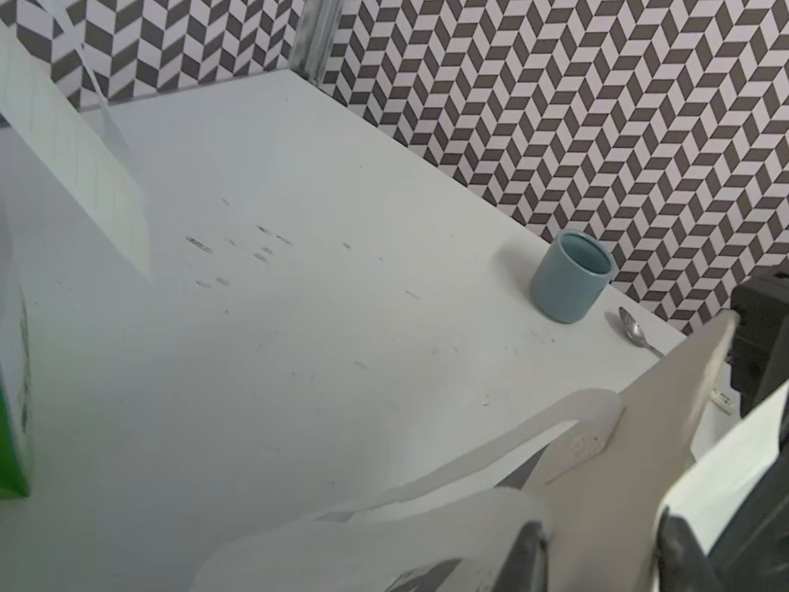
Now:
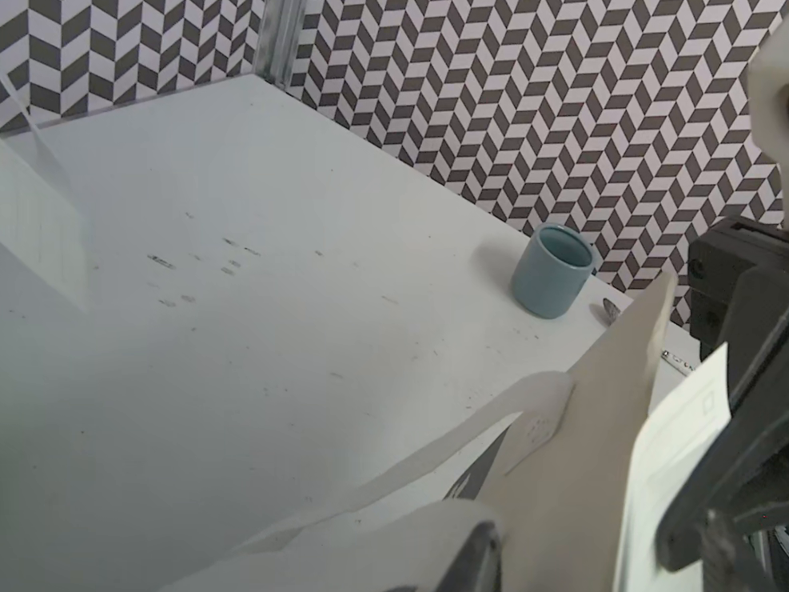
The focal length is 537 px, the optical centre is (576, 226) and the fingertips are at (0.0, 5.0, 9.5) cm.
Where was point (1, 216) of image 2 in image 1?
[82, 185]
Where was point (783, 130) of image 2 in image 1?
out of view
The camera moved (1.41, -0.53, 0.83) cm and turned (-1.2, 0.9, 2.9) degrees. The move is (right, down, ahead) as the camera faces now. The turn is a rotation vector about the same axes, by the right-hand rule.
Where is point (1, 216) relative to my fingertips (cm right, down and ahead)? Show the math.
Same point in image 1: (82, 185)
Lens distortion: small
With the camera's turn undone = (82, 185) rotated by (1.2, -0.9, -2.9) degrees = (64, 199)
Parallax in x = 64 − 1 = 63 px
Pixels from centre = 64 − 576 = -512 px
Depth = (focal length × move right − pixels from centre × move ahead) ÷ parallax = (537 × 1.41 − (-512) × 0.83) ÷ 63 = (757.17 − (-424.96)) ÷ 63 = 1182.13 ÷ 63 = 18.8 cm
Right of the camera = (x − centre x) × depth ÷ focal length = (1 − 576) × 18.8 ÷ 537 = -20.1 cm
Down from the camera = (y − centre y) × depth ÷ focal length = (216 − 226) × 18.8 ÷ 537 = -0.4 cm
Offset = (right, down, depth) − fingertips = (-20.1, -0.4, 18.8) − (0.0, 5.0, 9.5) = (-20.1, -5.4, 9.3) cm
Would closing now pinch that exact spot? no
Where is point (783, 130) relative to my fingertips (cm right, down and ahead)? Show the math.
Same point in image 1: out of view, so can't triangulate
Depth by eye ≈ 14.6 cm
Right of the camera = (x − centre x) × depth ÷ focal length = (783 − 576) × 14.6 ÷ 537 = 5.6 cm
Down from the camera = (y − centre y) × depth ÷ focal length = (130 − 226) × 14.6 ÷ 537 = -2.6 cm
Offset = (right, down, depth) − fingertips = (5.6, -2.6, 14.6) − (0.0, 5.0, 9.5) = (5.6, -7.6, 5.1) cm
Would closing now pinch that exact spot? no
